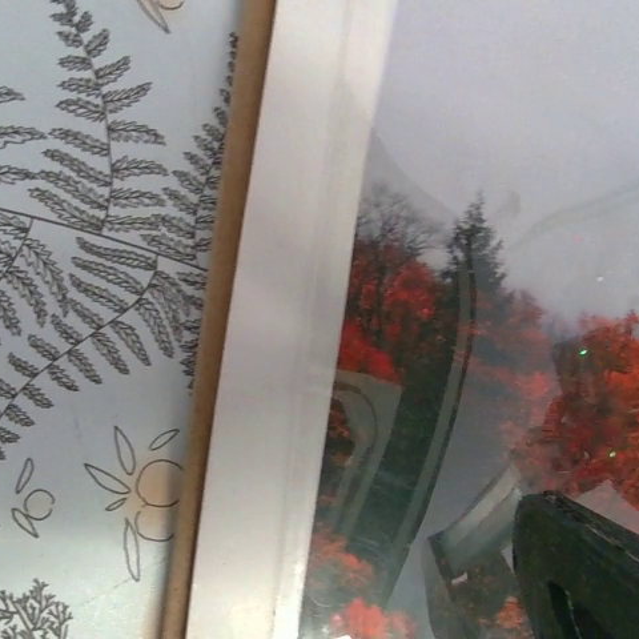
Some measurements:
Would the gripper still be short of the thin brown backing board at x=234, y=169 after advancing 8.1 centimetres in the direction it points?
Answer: Nope
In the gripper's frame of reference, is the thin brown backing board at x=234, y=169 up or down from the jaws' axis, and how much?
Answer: 4.9 centimetres up
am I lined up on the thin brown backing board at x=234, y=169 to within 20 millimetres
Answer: Nope
